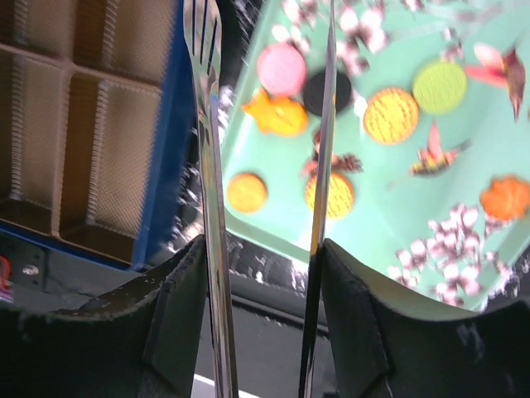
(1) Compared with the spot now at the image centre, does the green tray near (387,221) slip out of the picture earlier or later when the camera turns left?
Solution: earlier
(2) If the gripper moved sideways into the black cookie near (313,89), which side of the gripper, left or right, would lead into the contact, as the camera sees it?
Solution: right
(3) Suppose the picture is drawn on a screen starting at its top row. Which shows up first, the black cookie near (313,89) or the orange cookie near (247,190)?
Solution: the black cookie
